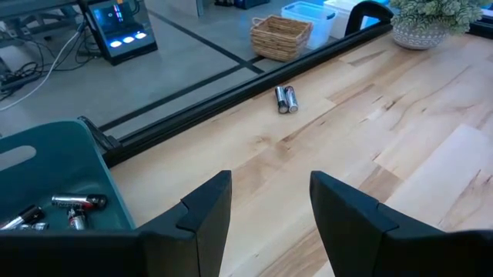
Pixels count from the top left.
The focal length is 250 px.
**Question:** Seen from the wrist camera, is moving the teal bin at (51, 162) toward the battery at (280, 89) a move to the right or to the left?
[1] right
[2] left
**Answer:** [1]

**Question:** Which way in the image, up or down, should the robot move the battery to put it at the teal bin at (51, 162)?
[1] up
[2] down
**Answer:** [2]

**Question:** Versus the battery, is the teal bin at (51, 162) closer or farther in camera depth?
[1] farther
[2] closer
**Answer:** [2]

